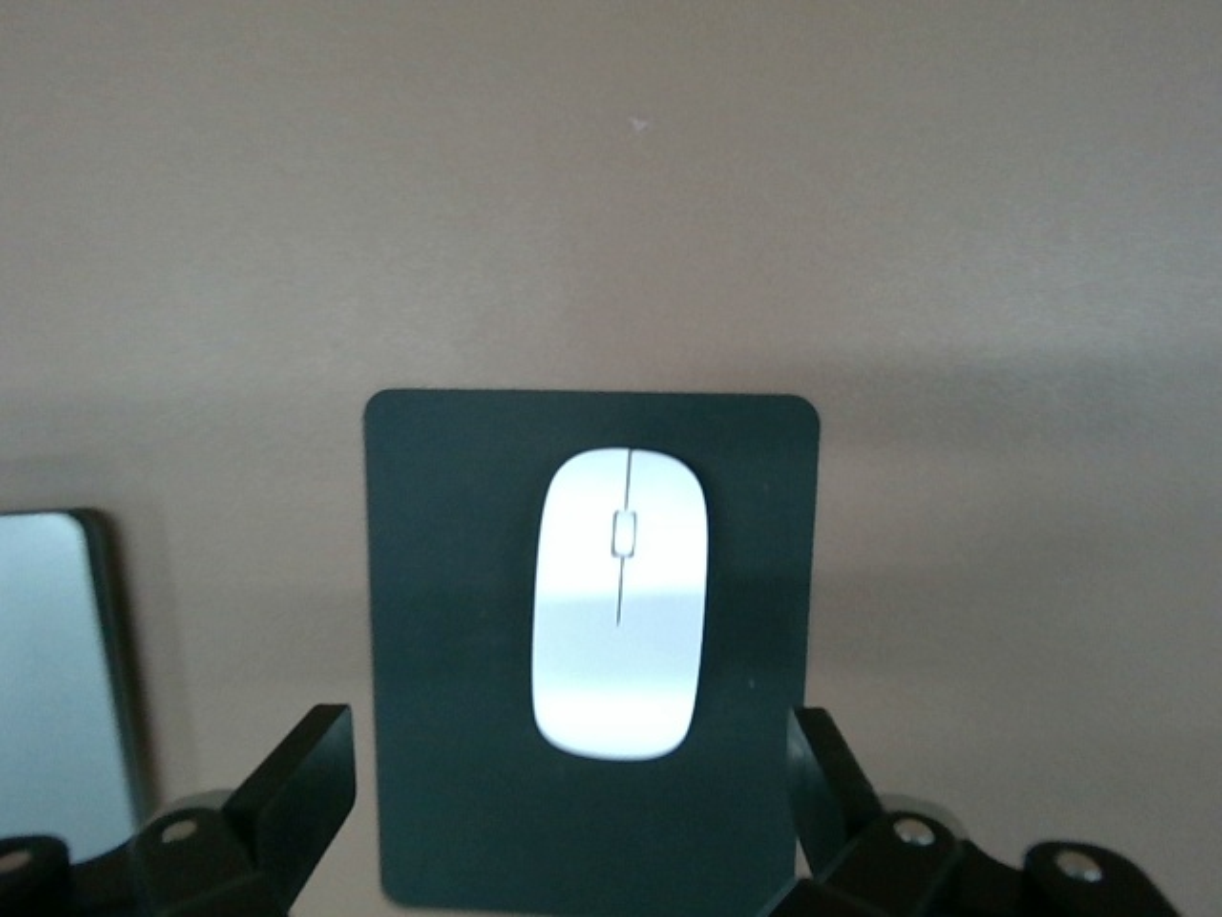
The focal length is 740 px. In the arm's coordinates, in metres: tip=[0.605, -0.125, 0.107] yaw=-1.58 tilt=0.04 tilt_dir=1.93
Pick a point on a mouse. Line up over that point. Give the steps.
Mouse: pixel (619, 602)
Where the gripper would land: (597, 623)
Error right in the image ≈ 0.008 m
Error up in the image ≈ 0.008 m
Image right, in the arm's axes = (cos(yaw), sin(yaw)) = (cos(-1.58), sin(-1.58)) = (-0.009, -1.000)
Image up, in the arm's axes = (-sin(yaw), cos(yaw)) = (1.000, -0.009)
Move = error right × image right + error up × image up = 0.008 × (-0.009, -1.000) + 0.008 × (1.000, -0.009) = (0.008, -0.008) m
New position = tip + move = (0.605, -0.125) + (0.008, -0.008) = (0.613, -0.133) m
Distance to move = √(0.008² + (-0.008)²) = 0.011 m
Lined up to begin with (within 0.02 m)? 0.011 < 0.02, so yes
